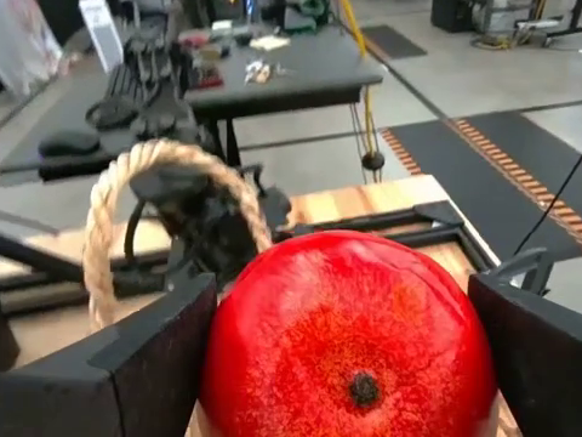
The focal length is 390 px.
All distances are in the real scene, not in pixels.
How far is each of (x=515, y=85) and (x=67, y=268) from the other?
3630 mm

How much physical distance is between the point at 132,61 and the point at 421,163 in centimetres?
209.4

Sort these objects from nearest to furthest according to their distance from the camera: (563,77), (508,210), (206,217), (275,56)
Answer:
(206,217), (275,56), (508,210), (563,77)

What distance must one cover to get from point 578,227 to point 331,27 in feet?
5.01

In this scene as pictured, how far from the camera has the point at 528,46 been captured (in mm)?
3982

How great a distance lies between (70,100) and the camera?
1.02 m

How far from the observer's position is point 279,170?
94.15 inches

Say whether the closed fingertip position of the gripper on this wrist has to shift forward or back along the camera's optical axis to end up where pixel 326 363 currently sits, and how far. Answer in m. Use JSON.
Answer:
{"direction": "back", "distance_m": 0.028}

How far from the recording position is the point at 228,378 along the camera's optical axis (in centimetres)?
8.3

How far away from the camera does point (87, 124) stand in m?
0.87

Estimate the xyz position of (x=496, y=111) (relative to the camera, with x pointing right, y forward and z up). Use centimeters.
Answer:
(153.1, 283.7, 79.8)

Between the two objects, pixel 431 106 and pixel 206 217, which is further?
pixel 431 106

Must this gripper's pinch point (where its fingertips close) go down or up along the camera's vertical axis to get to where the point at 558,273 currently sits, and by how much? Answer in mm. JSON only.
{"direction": "down", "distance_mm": 210}

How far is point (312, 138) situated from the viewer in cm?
267.6

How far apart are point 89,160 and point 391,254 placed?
0.83m

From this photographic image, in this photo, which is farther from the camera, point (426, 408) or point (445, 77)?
point (445, 77)

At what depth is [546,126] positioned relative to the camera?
2591mm

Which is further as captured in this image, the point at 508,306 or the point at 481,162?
the point at 481,162

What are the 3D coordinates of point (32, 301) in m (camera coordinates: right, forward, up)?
(-0.359, 0.560, -0.116)

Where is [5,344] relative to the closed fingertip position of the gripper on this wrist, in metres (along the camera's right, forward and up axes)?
(-0.352, 0.367, -0.129)

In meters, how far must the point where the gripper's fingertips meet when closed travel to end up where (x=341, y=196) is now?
0.59

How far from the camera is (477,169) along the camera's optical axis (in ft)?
7.38

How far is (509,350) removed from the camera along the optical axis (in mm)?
86

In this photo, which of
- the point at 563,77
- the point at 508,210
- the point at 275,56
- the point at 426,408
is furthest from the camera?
the point at 563,77

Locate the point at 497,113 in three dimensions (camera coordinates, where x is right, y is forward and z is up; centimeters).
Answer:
(152.2, 280.2, 77.1)

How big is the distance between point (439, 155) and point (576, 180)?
748mm

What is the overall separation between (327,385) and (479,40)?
5.14m
